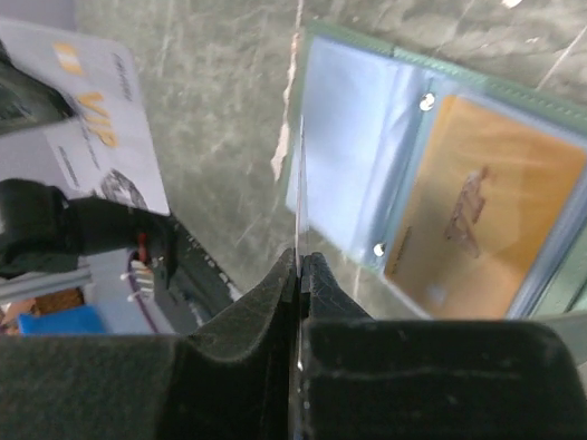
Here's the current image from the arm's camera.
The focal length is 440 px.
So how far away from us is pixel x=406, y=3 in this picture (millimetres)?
The depth is 174 millimetres.
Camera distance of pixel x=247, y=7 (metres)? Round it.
That's 0.27 metres.
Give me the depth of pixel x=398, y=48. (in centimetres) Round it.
18 centimetres, roughly.
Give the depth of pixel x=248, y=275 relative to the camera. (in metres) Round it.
About 0.33 metres from the camera.
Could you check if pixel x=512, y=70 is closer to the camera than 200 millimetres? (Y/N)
Y.
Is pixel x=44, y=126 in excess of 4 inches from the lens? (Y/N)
Y.
